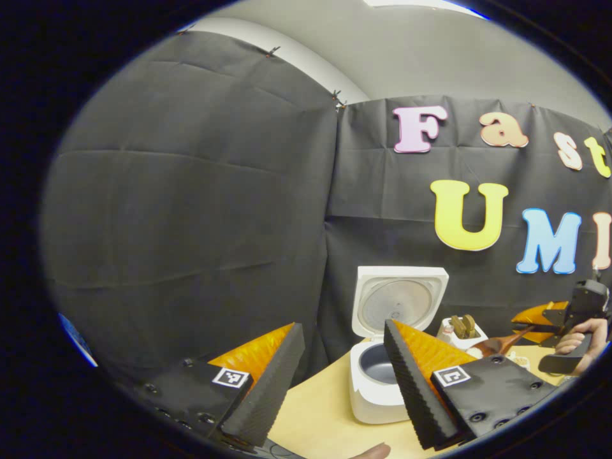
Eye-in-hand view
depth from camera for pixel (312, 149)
1015mm

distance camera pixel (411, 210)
842mm

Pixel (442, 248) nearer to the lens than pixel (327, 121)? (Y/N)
Y

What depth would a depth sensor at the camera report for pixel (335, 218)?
1097mm

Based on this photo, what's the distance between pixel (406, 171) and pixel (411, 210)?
226mm

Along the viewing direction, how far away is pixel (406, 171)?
875mm

